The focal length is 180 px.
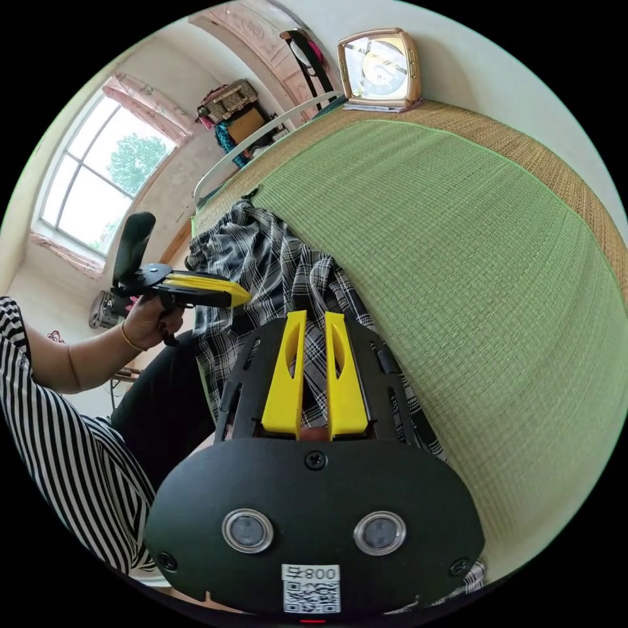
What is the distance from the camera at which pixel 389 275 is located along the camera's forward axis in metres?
0.191

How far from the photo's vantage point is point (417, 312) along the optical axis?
0.166m

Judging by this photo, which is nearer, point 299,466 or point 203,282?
point 299,466

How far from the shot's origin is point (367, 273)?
20.3 centimetres

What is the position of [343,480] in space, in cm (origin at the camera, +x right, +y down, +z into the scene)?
(0.9, 4.5, 3.9)

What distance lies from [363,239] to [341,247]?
0.100ft

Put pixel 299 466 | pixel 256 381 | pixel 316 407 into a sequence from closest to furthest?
pixel 299 466
pixel 256 381
pixel 316 407

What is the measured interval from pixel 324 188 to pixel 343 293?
231mm

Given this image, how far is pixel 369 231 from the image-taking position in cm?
21.8

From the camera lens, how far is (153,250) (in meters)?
2.046

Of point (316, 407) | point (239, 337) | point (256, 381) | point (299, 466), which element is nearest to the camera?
point (299, 466)

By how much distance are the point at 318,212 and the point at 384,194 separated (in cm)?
11.0

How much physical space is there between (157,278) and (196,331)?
13.0 centimetres

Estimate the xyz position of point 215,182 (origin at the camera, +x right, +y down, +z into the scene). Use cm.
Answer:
(-128.0, -180.1, 181.5)

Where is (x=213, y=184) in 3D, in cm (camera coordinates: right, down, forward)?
(-130.8, -178.7, 181.8)

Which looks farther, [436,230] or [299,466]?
[436,230]

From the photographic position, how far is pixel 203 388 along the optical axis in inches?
10.37

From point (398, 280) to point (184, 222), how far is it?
9.848 ft

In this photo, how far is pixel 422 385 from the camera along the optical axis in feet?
0.476

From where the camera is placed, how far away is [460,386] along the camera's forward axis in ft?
0.418

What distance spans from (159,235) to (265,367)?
3.164 m

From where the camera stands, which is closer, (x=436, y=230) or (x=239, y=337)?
(x=436, y=230)

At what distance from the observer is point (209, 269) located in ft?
1.083
